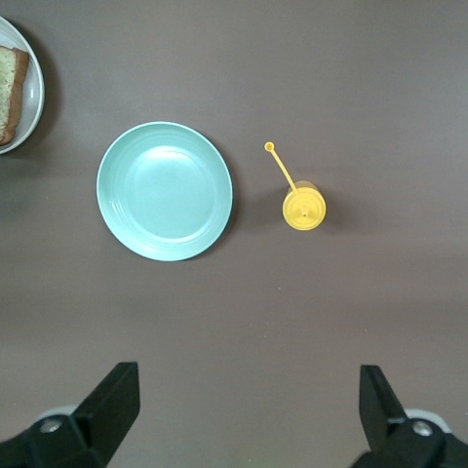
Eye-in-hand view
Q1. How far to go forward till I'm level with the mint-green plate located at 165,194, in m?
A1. 0.410

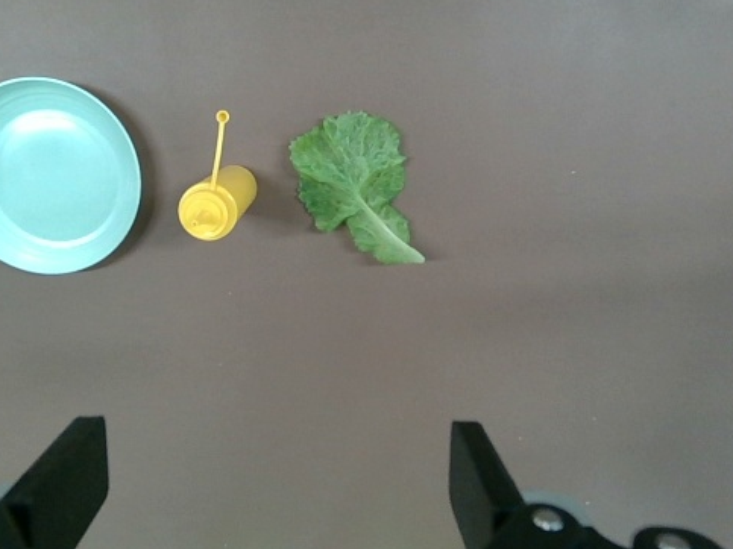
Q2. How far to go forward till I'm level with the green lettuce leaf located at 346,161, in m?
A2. 0.436

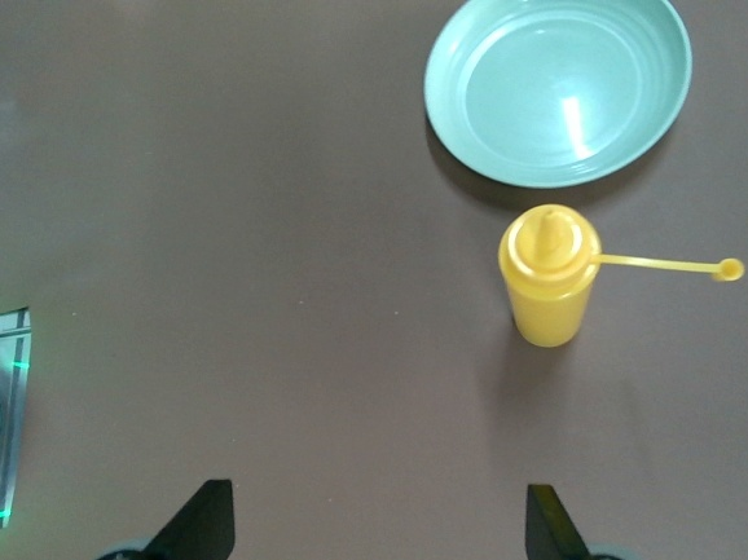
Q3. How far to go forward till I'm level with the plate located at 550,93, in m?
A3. 0.264

